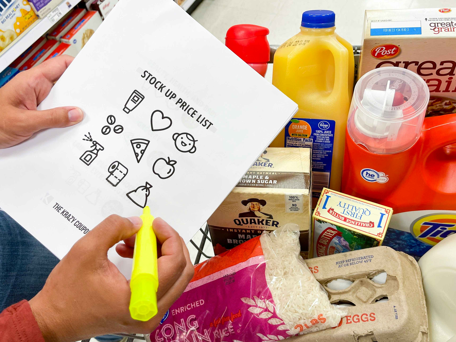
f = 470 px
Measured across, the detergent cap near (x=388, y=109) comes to 4 inches.
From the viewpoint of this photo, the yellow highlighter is 19 inches away.
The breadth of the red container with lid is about 3 inches.
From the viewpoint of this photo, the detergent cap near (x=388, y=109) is 24 inches away.
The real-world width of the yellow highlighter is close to 1 inch.
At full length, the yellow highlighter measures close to 4 inches.
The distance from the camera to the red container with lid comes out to 28 inches.
